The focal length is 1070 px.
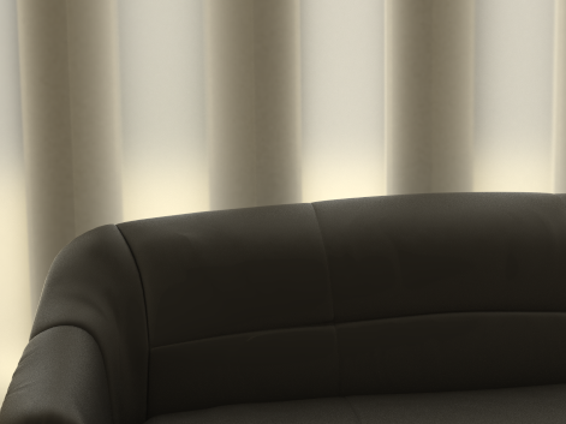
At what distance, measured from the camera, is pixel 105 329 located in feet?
9.29

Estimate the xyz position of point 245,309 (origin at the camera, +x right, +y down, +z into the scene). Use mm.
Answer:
(-100, 260, 2893)

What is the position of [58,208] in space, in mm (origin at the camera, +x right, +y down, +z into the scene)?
(-675, -12, 3205)

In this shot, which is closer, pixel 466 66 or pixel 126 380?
pixel 126 380

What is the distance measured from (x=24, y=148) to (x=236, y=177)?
2.09 ft

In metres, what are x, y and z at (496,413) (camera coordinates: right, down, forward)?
(0.53, 0.50, 2.70)

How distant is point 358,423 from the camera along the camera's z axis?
2.65m

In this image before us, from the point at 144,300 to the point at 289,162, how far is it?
65cm

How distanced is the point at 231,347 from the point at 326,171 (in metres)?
0.68

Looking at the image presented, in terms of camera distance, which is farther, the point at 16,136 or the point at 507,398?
the point at 16,136

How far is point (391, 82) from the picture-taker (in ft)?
10.6

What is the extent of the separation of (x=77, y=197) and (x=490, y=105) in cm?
130

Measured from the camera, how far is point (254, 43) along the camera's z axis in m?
3.17

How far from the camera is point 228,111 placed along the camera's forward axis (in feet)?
10.5

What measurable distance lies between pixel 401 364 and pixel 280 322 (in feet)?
1.16

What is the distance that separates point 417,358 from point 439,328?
10 cm

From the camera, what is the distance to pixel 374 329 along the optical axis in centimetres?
293

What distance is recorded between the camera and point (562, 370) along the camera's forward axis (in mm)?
3005

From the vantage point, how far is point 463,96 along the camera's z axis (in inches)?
129

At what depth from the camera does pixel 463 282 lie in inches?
116

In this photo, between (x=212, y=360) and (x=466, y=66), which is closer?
(x=212, y=360)
